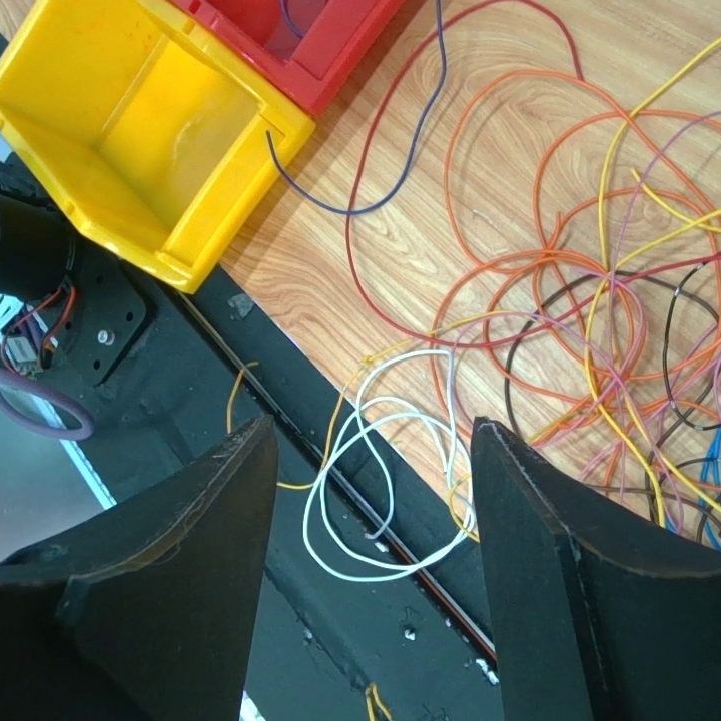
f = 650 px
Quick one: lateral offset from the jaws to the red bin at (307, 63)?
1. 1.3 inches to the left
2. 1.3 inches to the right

1

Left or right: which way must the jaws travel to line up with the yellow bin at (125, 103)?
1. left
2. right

1

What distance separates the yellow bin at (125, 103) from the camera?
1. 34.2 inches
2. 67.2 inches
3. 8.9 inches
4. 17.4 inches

4

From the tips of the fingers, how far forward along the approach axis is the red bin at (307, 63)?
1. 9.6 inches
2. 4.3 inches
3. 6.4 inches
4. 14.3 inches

1

